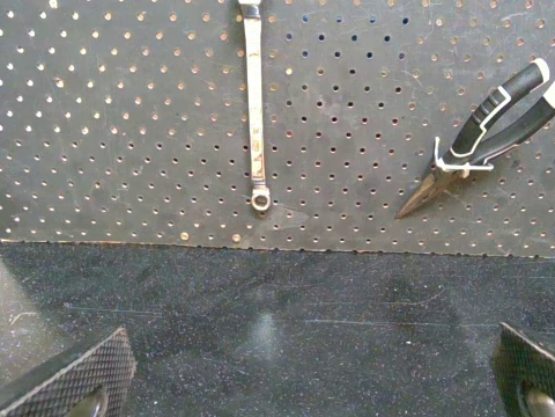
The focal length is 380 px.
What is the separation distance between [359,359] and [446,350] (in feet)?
0.219

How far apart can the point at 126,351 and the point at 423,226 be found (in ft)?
1.019

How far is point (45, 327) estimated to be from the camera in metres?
0.305

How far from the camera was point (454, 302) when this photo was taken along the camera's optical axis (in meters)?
0.307

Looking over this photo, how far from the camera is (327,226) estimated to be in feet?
1.193

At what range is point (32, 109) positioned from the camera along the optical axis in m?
0.346

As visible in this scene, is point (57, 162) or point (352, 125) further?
point (57, 162)

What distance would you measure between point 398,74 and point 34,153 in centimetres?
33.7

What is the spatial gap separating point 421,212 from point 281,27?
205mm

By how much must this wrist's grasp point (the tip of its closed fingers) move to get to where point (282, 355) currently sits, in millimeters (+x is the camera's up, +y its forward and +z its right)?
(-71, 177, -3)

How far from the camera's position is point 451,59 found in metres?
0.289

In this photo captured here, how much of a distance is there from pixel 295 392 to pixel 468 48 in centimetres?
28.6

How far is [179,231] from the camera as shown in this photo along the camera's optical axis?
0.384 meters

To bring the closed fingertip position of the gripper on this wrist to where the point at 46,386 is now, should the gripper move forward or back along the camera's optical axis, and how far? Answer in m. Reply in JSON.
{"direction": "back", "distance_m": 0.022}

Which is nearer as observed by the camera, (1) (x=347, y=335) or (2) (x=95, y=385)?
(2) (x=95, y=385)

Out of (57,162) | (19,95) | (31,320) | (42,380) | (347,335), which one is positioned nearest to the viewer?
(42,380)

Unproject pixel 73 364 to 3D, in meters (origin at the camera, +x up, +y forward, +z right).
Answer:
(-0.033, 0.081, -0.043)

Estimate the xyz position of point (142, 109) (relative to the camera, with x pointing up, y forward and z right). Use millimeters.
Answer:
(86, 335, -117)

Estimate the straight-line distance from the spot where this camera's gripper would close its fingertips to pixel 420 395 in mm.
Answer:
189

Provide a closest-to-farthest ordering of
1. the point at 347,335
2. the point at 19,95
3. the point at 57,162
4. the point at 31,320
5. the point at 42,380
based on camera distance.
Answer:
the point at 42,380
the point at 347,335
the point at 31,320
the point at 19,95
the point at 57,162

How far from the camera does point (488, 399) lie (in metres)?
0.234

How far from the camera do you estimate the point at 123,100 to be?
0.334 meters

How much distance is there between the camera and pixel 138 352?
28.1cm

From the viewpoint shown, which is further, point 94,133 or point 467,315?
point 94,133

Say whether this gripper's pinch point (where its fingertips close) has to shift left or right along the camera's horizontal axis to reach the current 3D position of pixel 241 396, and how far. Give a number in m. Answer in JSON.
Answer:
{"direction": "left", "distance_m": 0.030}

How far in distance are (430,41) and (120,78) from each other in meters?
0.256

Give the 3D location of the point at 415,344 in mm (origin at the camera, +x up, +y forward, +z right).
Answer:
(-102, 273, 104)
